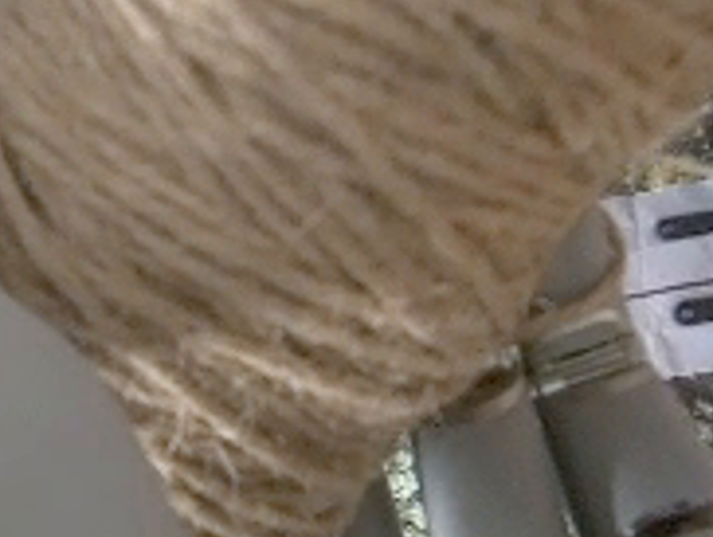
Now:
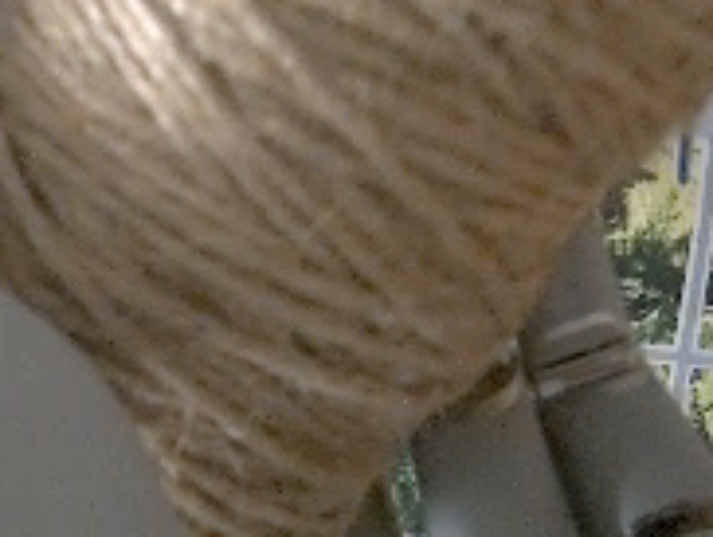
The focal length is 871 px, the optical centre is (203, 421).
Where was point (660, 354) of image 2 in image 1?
out of view
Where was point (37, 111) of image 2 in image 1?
moved
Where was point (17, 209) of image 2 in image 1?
moved
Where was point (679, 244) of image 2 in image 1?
out of view
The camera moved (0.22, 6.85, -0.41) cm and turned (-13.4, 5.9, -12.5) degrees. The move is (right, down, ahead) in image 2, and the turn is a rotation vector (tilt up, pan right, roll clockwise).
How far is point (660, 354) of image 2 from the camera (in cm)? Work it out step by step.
In image 1: out of view, so can't triangulate
Estimated depth ≈ 51.7 cm
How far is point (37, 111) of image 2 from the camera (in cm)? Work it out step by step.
In image 1: it moved, so can't triangulate
Estimated depth ≈ 7.7 cm
